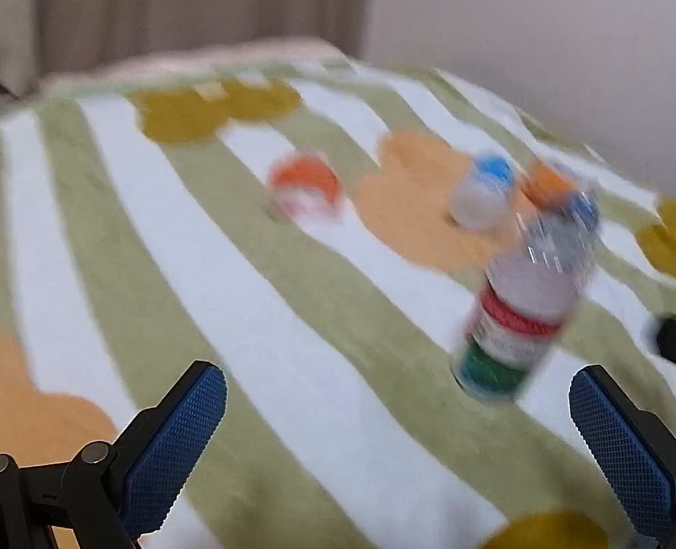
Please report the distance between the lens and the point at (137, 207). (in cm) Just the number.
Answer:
43.3
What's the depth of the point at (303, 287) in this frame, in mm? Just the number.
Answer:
370
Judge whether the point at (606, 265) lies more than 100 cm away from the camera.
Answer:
no
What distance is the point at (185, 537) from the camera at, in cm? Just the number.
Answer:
19.9
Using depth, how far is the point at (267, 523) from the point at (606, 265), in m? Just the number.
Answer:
0.460
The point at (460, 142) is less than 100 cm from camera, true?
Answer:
yes
